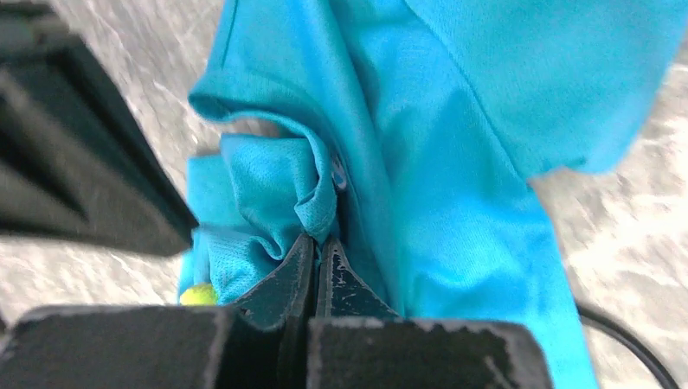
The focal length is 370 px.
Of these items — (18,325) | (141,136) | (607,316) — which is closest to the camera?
(18,325)

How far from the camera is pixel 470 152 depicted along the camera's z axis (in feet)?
0.55

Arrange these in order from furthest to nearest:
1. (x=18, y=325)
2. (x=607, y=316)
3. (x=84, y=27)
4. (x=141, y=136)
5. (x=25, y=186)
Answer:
(x=84, y=27) → (x=607, y=316) → (x=141, y=136) → (x=25, y=186) → (x=18, y=325)

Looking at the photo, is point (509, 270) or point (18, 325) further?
point (509, 270)

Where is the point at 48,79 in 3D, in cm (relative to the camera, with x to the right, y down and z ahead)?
(-8.5, -3.3, 10.6)

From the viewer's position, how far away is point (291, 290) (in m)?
0.09

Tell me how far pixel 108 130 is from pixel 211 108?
0.215 feet

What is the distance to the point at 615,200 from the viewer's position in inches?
6.27

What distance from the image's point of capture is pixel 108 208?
126 millimetres

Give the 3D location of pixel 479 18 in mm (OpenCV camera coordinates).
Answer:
(54, -71, 151)

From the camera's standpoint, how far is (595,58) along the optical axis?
0.14m

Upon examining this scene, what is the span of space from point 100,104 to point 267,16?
87 mm

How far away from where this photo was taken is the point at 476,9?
15.1 centimetres

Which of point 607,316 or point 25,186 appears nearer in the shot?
point 25,186

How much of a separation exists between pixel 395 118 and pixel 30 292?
1.299 ft

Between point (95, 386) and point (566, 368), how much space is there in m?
0.20

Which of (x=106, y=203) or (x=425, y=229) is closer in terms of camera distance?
(x=106, y=203)

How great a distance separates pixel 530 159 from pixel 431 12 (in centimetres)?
7.4

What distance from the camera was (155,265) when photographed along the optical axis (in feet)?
0.91

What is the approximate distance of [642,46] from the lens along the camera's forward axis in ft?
0.46

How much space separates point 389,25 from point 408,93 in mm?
32

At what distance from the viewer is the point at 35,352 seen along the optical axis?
31 mm

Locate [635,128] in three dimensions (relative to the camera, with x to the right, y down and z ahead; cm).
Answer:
(11.5, -2.6, 14.8)
